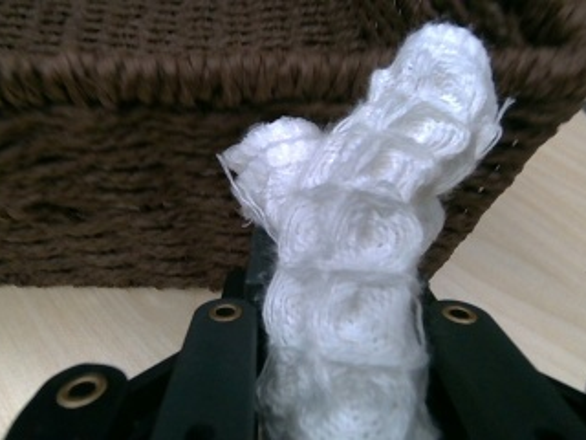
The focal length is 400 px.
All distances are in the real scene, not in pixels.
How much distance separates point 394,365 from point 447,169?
0.034 m

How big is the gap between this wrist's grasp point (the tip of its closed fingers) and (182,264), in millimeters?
66

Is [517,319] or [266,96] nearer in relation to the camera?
[266,96]

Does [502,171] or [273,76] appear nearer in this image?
[273,76]

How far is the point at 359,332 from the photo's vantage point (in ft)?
0.204

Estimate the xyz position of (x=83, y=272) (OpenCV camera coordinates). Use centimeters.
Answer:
(-8.7, 2.2, 16.1)

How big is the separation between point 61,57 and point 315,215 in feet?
0.187

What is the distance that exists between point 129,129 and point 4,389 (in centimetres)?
13.4

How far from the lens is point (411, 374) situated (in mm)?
63

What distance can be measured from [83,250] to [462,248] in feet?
0.559

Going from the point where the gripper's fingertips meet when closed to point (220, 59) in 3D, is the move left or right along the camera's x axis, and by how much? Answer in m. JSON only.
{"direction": "left", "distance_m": 0.019}

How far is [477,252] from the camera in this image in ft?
0.650

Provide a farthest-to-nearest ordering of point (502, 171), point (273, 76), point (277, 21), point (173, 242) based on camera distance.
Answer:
1. point (277, 21)
2. point (173, 242)
3. point (502, 171)
4. point (273, 76)

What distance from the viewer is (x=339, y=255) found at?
6.8cm

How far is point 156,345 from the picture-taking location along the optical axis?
16.6 cm

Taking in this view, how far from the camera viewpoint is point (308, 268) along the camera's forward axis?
0.069 metres

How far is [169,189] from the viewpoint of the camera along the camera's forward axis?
0.388ft

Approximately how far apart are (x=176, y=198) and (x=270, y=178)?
0.054 meters

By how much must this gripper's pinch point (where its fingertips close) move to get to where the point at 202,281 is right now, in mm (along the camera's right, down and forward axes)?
(-44, 20, 56)

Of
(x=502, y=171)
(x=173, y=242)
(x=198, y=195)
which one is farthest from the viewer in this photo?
(x=173, y=242)

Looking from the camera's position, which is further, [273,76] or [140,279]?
[140,279]

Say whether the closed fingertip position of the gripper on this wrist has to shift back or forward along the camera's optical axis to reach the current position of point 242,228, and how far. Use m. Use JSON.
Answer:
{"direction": "forward", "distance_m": 0.023}

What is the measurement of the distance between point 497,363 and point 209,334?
1.82 inches

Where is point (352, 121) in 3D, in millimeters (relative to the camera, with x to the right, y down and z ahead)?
(11, -18, 72)

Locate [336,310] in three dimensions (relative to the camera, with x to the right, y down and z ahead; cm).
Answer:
(0.7, 1.4, 6.4)

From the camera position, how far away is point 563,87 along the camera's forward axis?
0.082 metres

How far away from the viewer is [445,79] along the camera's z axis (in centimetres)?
6.4
